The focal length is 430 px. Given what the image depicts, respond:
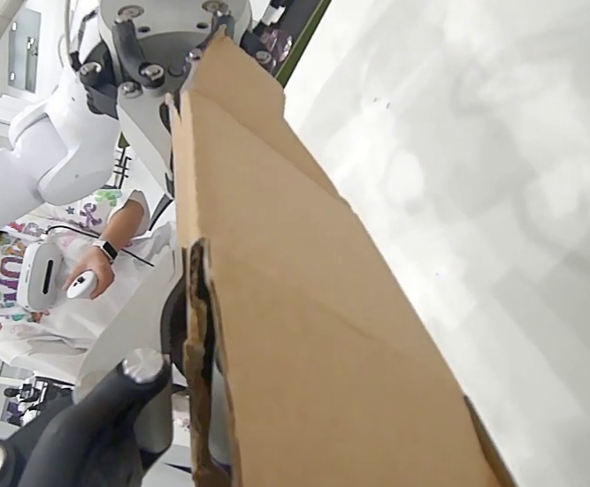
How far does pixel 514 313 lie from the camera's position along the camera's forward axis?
0.246 metres

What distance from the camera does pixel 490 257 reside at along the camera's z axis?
265 mm

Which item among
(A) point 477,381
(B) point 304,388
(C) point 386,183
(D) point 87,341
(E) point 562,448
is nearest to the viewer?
(B) point 304,388

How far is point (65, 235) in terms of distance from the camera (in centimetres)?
86.9

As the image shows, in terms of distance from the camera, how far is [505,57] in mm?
277

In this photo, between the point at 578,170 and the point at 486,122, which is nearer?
the point at 578,170

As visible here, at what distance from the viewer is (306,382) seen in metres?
0.075

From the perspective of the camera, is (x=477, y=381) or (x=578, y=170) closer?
(x=578, y=170)

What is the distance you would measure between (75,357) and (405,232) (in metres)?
0.867

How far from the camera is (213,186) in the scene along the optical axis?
0.308ft

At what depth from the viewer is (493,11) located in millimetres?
291

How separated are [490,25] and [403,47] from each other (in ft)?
0.289

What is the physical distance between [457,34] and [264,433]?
0.330m

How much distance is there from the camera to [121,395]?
0.237ft

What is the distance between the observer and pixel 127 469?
7.3 cm

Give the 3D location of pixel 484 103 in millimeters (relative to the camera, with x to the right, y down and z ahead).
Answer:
(117, -88, 286)

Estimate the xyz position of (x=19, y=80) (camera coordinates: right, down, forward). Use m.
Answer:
(-4.090, -2.455, 5.542)

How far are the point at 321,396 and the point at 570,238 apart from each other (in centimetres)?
20.1

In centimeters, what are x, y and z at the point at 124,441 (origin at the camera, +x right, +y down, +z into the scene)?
(-3.1, 3.6, 7.1)

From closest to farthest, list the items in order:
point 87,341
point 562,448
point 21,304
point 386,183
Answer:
point 562,448, point 386,183, point 21,304, point 87,341

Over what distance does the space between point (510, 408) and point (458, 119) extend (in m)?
0.181

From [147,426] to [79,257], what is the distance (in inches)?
36.17

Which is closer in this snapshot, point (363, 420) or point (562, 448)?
point (363, 420)
